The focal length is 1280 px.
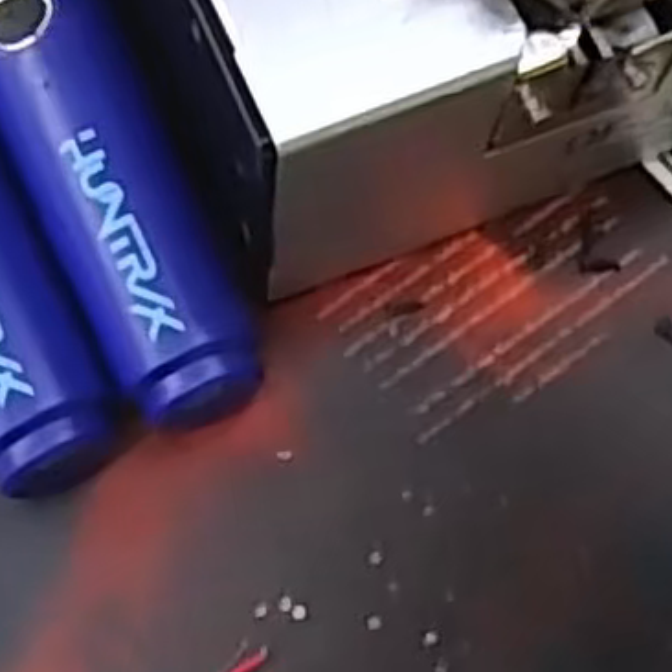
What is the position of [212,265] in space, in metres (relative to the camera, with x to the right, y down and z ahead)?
(-0.026, -0.015, 0.261)

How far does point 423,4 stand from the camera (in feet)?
0.733

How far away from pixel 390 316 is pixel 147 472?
2.52 inches

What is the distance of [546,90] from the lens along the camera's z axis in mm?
236

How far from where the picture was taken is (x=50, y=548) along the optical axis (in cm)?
27.2

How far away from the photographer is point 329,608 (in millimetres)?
266

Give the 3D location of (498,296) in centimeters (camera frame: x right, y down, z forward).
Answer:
(3.6, -0.9, 29.0)

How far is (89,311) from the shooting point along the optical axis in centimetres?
26.0

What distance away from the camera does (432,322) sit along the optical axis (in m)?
0.287

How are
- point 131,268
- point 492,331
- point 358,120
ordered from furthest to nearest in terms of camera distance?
point 492,331 → point 131,268 → point 358,120

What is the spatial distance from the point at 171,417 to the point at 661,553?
104 mm

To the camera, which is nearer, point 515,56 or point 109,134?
point 515,56

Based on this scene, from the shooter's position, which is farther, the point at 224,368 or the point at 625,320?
the point at 625,320

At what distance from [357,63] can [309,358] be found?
83mm

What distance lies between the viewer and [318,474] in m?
0.275

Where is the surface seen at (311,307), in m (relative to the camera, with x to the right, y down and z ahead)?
(-0.006, -0.006, 0.287)

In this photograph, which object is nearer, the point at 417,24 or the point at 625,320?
the point at 417,24

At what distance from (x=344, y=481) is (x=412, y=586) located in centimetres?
2.6

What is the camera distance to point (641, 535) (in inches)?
10.72

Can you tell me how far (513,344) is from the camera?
286 millimetres

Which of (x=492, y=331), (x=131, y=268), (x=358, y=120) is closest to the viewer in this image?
(x=358, y=120)

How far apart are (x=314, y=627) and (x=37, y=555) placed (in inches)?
2.41

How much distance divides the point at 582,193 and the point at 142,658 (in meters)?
0.143
